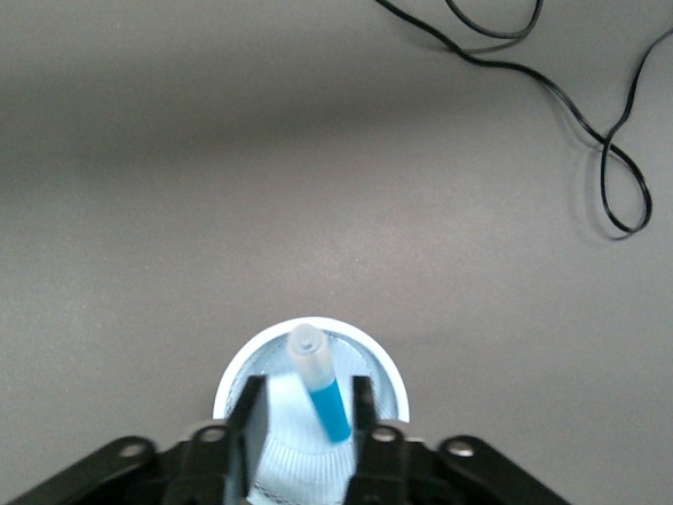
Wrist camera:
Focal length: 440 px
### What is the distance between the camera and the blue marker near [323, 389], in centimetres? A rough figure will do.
24cm

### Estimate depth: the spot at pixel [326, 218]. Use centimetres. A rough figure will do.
33cm

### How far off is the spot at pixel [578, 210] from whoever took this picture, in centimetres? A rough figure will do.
34cm

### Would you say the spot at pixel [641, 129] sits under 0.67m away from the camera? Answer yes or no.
yes

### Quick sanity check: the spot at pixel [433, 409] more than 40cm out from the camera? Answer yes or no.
no

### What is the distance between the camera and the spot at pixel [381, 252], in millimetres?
323mm

